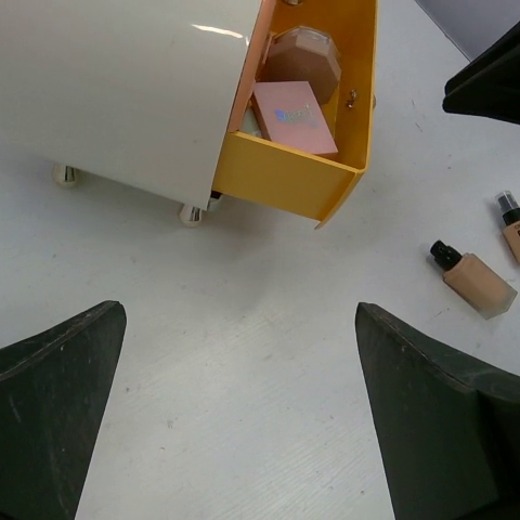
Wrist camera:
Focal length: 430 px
Where does the pink compact located at (x=286, y=105) sit laterally compared with the fingertips? (Unit: cm)
=> right by 3.0
what's the forward distance to the pink compact located at (x=286, y=105) from the fingertips along the approach axis
(Unit: cm) Digits only.
=> 22.6
